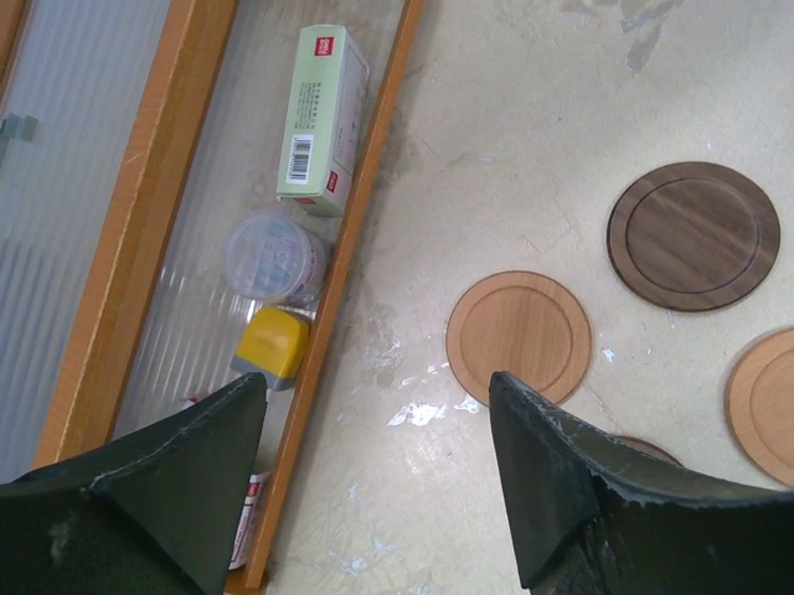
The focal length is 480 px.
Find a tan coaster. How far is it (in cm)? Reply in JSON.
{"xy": [519, 337], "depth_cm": 30.4}
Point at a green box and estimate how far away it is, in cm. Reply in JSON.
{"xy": [320, 118], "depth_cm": 30.7}
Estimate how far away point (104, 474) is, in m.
0.073
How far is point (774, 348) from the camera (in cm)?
26.2
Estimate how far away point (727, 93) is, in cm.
28.8
